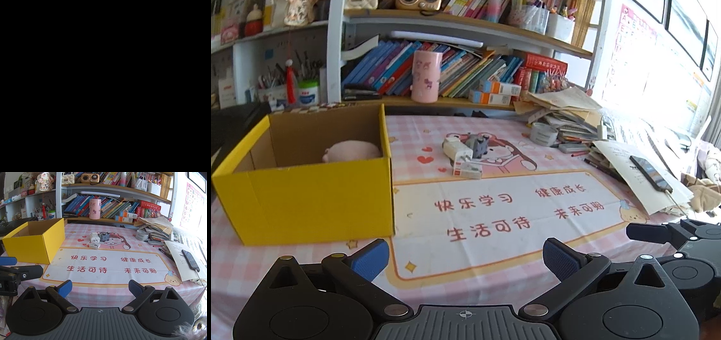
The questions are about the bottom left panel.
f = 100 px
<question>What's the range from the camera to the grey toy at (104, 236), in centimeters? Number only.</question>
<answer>47.9</answer>
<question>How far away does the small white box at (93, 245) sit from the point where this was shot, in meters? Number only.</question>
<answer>0.424</answer>
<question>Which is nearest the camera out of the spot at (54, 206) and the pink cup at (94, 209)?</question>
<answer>pink cup at (94, 209)</answer>
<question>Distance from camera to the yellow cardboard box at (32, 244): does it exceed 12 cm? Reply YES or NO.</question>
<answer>YES</answer>
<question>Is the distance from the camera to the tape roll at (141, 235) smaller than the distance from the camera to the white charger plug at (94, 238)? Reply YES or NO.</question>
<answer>NO</answer>
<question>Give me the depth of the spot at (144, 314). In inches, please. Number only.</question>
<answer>1.9</answer>
